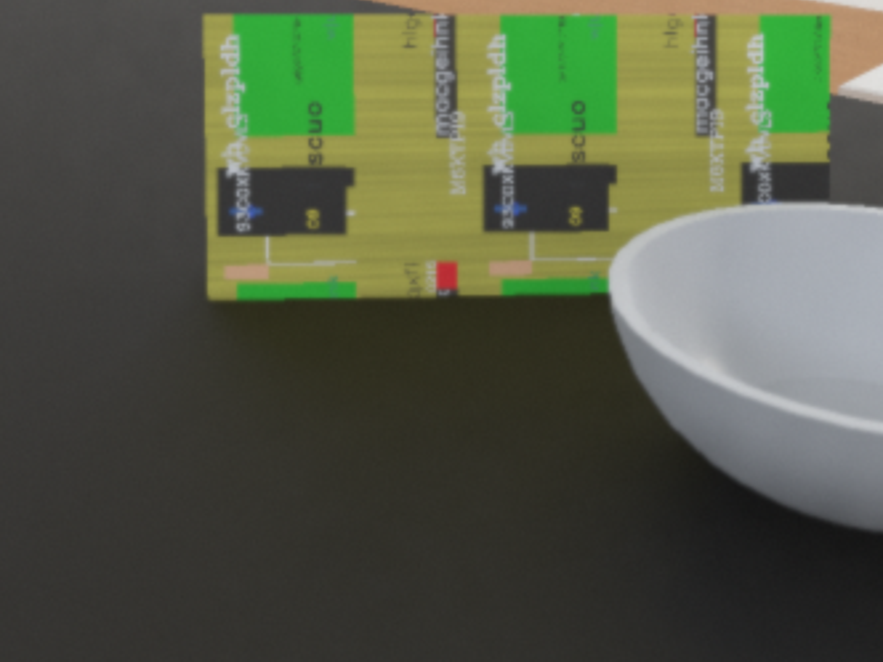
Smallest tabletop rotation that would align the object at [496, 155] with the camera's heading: 82°
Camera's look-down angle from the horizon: 26°
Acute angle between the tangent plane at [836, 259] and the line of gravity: 25°
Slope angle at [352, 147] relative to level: 71°
